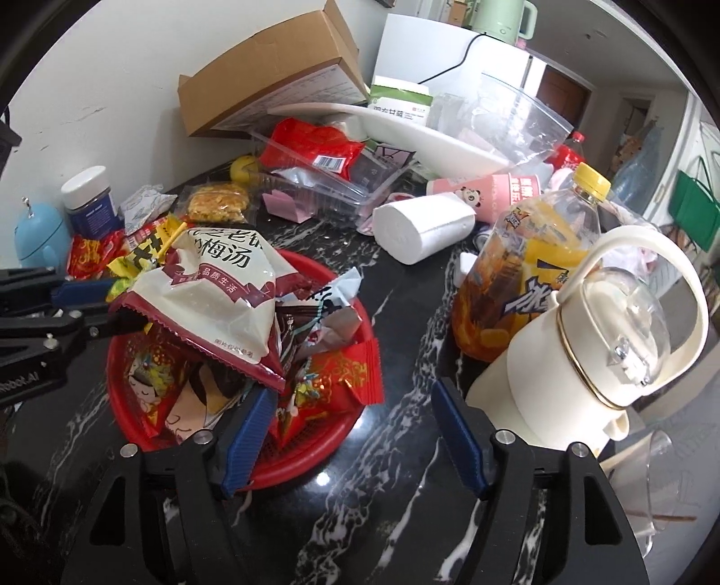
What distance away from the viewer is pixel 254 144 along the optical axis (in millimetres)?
318

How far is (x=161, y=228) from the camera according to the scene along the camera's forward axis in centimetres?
15.1

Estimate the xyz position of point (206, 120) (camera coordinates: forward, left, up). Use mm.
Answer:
(266, 195, 247)

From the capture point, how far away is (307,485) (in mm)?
155

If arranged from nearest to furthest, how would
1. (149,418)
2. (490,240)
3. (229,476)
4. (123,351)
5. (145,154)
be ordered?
(229,476)
(149,418)
(123,351)
(490,240)
(145,154)

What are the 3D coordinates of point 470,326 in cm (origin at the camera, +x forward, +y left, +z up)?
(22.4, -10.0, -1.6)

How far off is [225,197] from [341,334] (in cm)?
28.0

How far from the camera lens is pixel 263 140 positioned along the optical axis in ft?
0.977

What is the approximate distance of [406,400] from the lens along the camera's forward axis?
211 millimetres

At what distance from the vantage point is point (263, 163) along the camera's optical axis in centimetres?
34.1

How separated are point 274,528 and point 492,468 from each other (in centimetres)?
14.8

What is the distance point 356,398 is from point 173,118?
0.499m

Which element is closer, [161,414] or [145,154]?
[161,414]

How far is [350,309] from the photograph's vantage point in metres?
0.155

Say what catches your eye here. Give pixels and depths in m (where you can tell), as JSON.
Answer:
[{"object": "large white-and-maroon foil pouch", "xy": [217, 309], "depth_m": 0.108}, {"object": "loop handle", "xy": [694, 300]}, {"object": "round red plastic basket", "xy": [352, 423], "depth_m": 0.135}]

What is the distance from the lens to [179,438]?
4.06 inches

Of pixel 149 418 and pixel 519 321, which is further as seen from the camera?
pixel 519 321

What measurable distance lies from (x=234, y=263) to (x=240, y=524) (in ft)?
0.530
